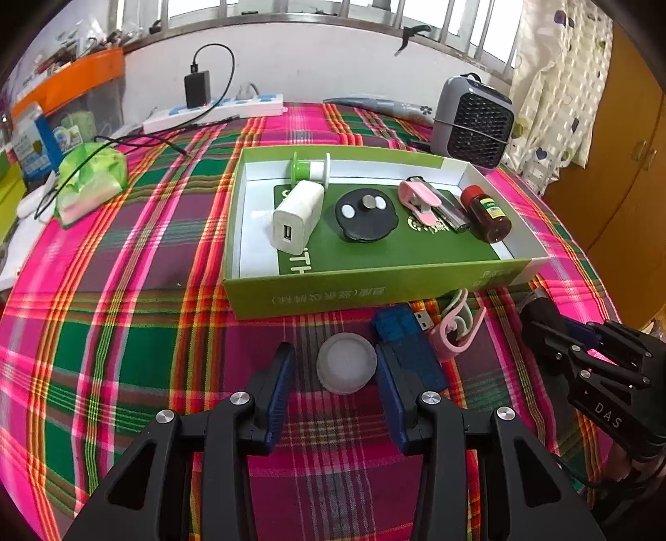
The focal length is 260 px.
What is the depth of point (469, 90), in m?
0.210
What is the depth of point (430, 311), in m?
0.151
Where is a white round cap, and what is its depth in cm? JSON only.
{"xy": [348, 359], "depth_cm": 11.7}
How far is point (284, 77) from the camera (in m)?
0.444
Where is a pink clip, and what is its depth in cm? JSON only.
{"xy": [415, 194], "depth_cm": 19.7}
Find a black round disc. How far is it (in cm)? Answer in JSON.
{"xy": [369, 224], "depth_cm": 17.2}
